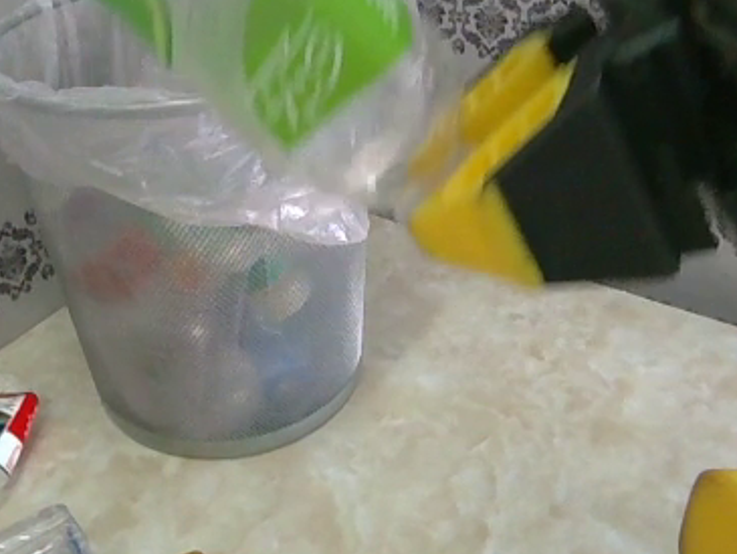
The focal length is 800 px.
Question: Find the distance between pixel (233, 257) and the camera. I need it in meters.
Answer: Pixel (233, 257) lies at roughly 0.460 meters from the camera.

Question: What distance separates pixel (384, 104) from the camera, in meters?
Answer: Pixel (384, 104) lies at roughly 0.215 meters from the camera.

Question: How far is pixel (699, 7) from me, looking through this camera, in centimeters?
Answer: Pixel (699, 7) lies at roughly 20.1 centimeters from the camera.

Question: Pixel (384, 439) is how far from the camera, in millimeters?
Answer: Pixel (384, 439) sits 577 millimeters from the camera.

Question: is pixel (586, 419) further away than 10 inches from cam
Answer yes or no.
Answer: yes

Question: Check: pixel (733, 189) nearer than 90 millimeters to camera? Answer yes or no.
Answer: no

